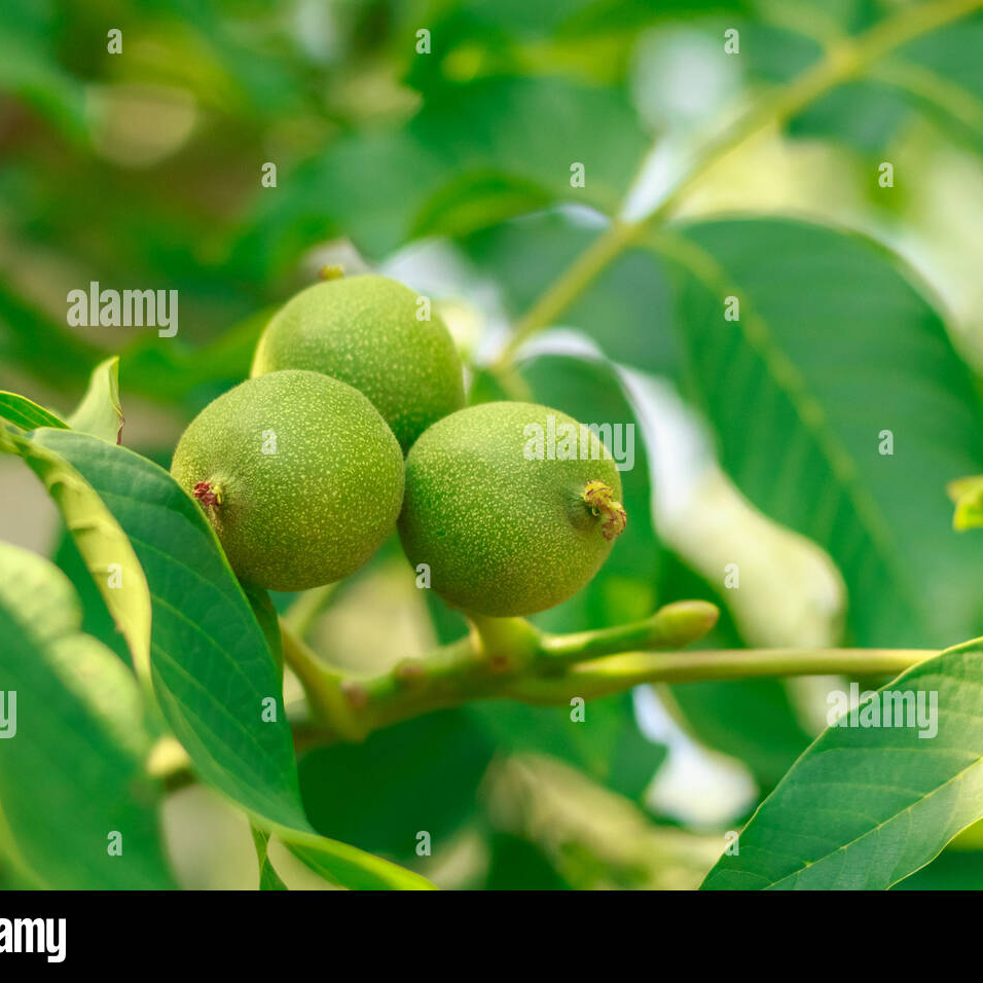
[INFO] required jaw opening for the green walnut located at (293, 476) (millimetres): 41
